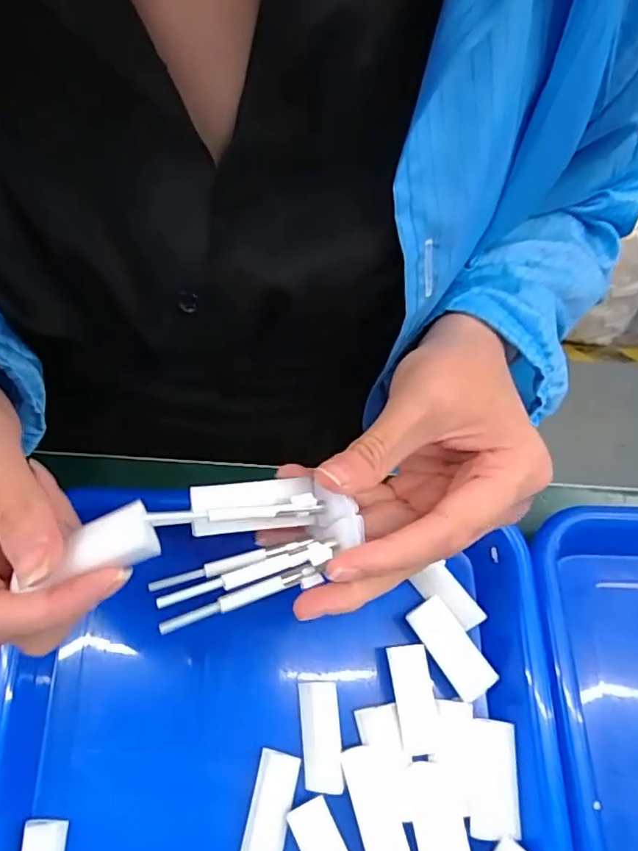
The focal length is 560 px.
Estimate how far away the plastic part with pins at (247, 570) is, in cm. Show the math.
Endpoints: (148, 587), (361, 517)
Physical span ~ 8.5 cm
Apparent span = sqrt((361 - 148)**2 + (587 - 517)**2) = 224 px
Depth = focal length * physical span / apparent span = 560 * 8.5 / 224 = 21.2 cm
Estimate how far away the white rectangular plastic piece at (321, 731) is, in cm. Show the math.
Endpoints: (316, 681), (325, 794)
Physical span ~ 5.2 cm
Apparent span = sqrt((325 - 316)**2 + (794 - 681)**2) = 113 px
Depth = focal length * physical span / apparent span = 560 * 5.2 / 113 = 25.8 cm
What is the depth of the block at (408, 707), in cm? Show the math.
Endpoints: (405, 645), (425, 755)
Physical span ~ 5.2 cm
Apparent span = sqrt((425 - 405)**2 + (755 - 645)**2) = 112 px
Depth = focal length * physical span / apparent span = 560 * 5.2 / 112 = 26.0 cm
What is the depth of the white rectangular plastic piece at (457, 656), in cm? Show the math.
Endpoints: (419, 605), (484, 693)
Physical span ~ 5.2 cm
Apparent span = sqrt((484 - 419)**2 + (693 - 605)**2) = 109 px
Depth = focal length * physical span / apparent span = 560 * 5.2 / 109 = 26.7 cm
